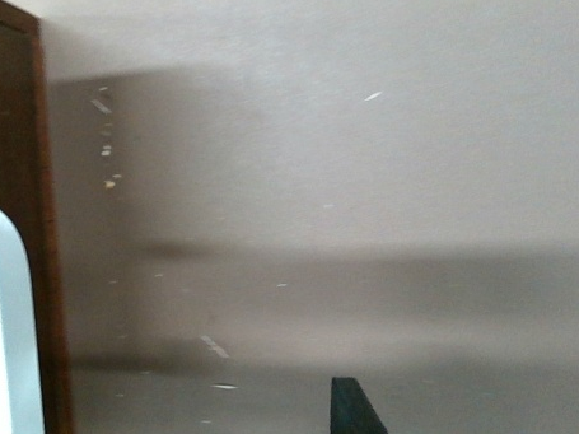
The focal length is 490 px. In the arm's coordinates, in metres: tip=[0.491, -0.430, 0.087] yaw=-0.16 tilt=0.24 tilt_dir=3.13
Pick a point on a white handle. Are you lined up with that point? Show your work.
White handle: pixel (0, 331)
Going straight down, the gripper lands at: (243, 305)
Offset right in the picture ≈ -0.024 m
Offset up in the picture ≈ 0.043 m (measured parallel to the ground, though from here the point appears below the landing spot)
Picture right, in the arm's axes = (cos(yaw), sin(yaw)) = (cos(-0.16), sin(-0.16)) = (0.987, -0.159)
Picture up, in the arm's axes = (-sin(yaw), cos(yaw)) = (0.159, 0.987)
Move = offset right × picture right + offset up × picture up = -0.024 × (0.987, -0.159) + 0.043 × (0.159, 0.987) = (-0.017, 0.046) m
Goal = tip + move = (0.491, -0.430) + (-0.017, 0.046) = (0.474, -0.384) m
Length of the move = √((-0.017)² + 0.046²) = 0.049 m
Lined up (within 0.02 m)? 0.049 ≥ 0.02, so no
